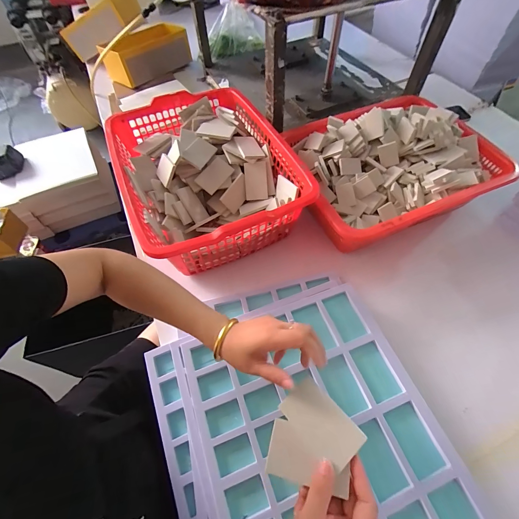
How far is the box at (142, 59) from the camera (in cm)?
109.2
